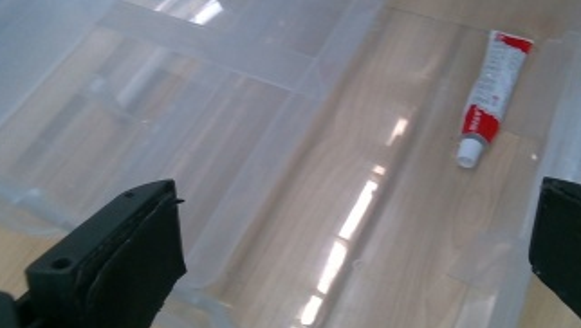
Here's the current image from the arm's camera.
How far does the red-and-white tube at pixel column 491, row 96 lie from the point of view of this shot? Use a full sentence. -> The red-and-white tube at pixel column 491, row 96 has a depth from the camera of 285 millimetres.
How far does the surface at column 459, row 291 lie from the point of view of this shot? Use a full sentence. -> The surface at column 459, row 291 has a depth from the camera of 246 millimetres.
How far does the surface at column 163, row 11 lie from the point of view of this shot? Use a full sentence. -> The surface at column 163, row 11 has a depth from the camera of 420 millimetres.
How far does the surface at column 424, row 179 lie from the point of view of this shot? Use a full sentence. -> The surface at column 424, row 179 has a depth from the camera of 284 millimetres.
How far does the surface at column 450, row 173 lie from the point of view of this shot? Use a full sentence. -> The surface at column 450, row 173 has a depth from the camera of 282 millimetres.
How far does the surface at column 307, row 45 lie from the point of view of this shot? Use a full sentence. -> The surface at column 307, row 45 has a depth from the camera of 370 millimetres.
